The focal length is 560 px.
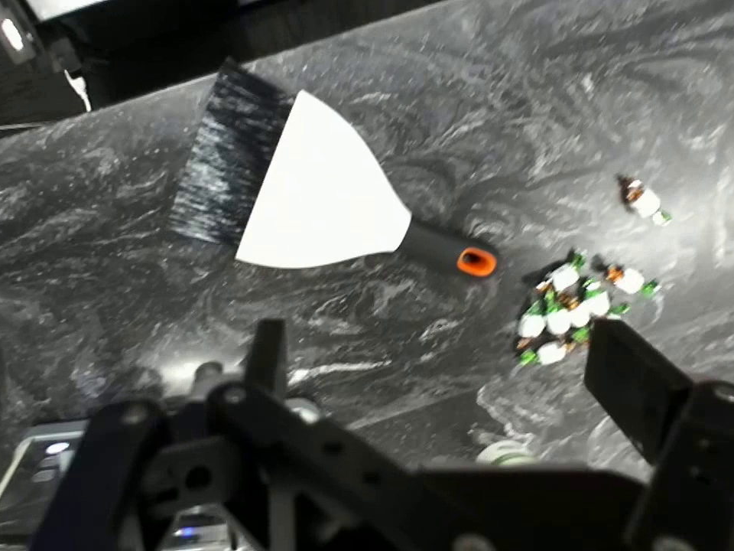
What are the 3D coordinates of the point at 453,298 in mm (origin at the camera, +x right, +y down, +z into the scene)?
(85, 23, 567)

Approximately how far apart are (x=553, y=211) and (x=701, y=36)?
8.07 inches

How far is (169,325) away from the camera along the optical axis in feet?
1.655

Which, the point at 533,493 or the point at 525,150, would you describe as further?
the point at 525,150

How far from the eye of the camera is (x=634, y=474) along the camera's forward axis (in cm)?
68.6

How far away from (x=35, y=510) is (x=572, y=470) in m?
0.493

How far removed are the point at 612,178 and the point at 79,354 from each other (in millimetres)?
535

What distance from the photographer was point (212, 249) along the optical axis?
1.645 feet

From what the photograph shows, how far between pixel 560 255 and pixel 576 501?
521 millimetres

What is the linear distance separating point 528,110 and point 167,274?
0.364 meters

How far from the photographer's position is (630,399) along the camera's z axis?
14.3 centimetres

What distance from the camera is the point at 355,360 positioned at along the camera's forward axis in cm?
56.4

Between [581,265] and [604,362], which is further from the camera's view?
[581,265]

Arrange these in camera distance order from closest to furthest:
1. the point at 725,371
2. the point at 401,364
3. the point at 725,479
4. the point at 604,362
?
the point at 725,479 → the point at 604,362 → the point at 401,364 → the point at 725,371

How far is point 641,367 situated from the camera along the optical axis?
0.138m

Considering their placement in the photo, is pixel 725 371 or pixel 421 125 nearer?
pixel 421 125

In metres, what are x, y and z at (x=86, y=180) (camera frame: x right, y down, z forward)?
(-0.239, -0.081, 0.461)

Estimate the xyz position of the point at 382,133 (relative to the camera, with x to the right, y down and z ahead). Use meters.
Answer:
(0.014, -0.129, 0.513)

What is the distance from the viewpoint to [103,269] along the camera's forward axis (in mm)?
474

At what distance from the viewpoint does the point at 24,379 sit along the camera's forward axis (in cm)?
48.9

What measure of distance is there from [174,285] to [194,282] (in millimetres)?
17

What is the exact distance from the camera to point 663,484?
84 mm

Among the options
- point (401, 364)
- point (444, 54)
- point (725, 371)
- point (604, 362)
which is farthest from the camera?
point (725, 371)
